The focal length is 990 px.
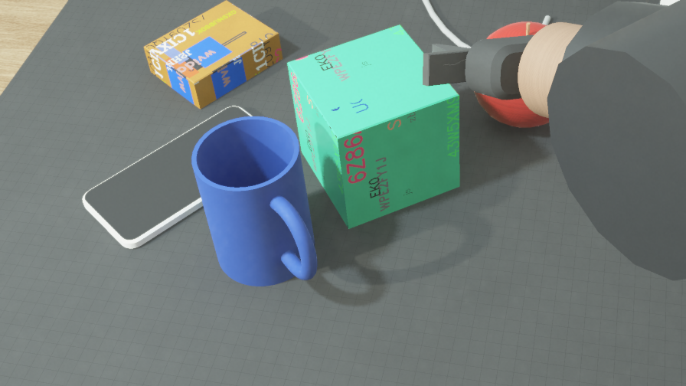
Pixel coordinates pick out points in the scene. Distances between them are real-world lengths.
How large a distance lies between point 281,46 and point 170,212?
0.209m

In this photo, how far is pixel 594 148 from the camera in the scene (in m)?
0.441

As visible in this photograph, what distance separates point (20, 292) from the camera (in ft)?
2.229

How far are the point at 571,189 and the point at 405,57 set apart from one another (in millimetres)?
237

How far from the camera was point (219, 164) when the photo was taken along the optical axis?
2.160 feet

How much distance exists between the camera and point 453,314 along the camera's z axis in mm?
634

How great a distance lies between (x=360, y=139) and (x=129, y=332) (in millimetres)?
197

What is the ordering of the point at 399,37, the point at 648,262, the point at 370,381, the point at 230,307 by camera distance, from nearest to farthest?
the point at 648,262 → the point at 370,381 → the point at 230,307 → the point at 399,37

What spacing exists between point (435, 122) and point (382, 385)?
0.582 ft

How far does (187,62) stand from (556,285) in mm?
347

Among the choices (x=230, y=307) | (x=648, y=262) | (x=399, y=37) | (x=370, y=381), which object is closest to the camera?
(x=648, y=262)

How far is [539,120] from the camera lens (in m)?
0.719

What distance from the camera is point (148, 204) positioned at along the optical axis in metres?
0.717

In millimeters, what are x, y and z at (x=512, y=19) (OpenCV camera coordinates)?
(145, -148, 845)

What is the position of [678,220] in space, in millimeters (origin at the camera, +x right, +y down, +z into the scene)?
(139, 11, 410)

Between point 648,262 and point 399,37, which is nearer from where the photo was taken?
point 648,262

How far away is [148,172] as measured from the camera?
74.0 centimetres

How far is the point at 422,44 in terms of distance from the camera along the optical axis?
832 mm

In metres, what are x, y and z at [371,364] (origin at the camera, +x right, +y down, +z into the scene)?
(0.018, 0.106, 0.613)

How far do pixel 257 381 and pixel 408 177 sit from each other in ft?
0.575

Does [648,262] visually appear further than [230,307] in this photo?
No

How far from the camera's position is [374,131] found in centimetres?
64.0
